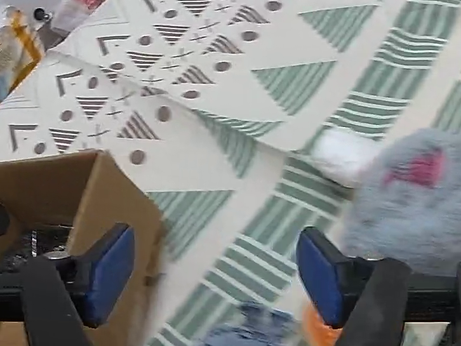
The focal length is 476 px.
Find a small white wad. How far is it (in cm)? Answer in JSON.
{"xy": [338, 149], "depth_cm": 29.9}
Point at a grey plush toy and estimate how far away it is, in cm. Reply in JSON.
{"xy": [424, 204], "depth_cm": 23.2}
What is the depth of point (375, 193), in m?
0.24
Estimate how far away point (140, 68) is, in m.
0.52
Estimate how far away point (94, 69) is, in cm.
53.5
